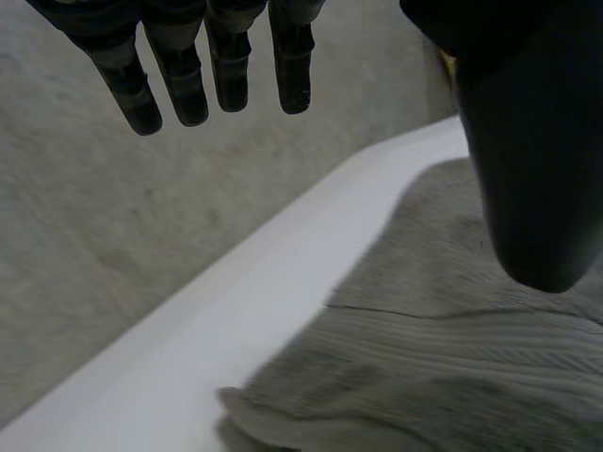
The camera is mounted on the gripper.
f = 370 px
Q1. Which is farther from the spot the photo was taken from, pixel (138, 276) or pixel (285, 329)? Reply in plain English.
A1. It's pixel (138, 276).

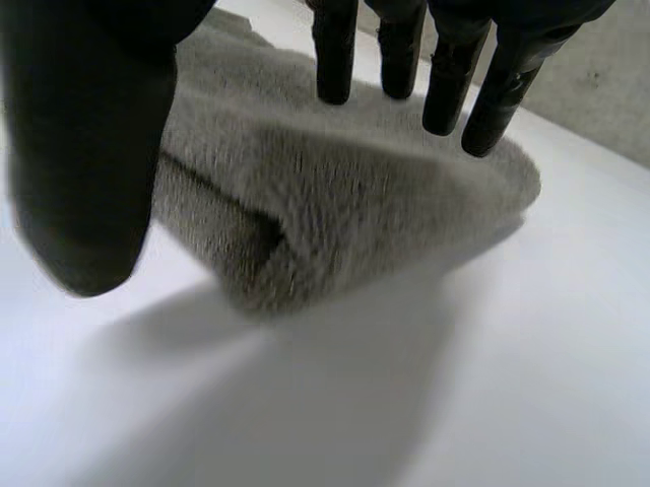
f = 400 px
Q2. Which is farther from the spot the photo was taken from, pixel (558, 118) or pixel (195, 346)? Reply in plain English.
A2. It's pixel (558, 118).

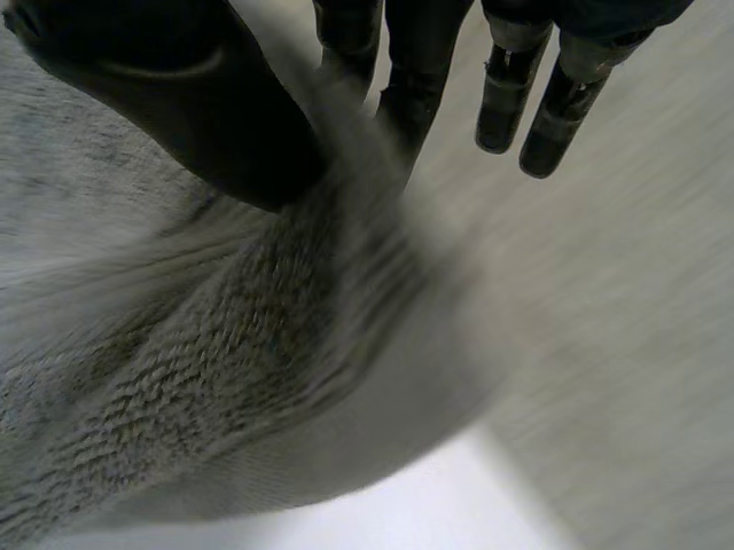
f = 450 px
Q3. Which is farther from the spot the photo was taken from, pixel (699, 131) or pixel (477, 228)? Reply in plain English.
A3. It's pixel (477, 228).

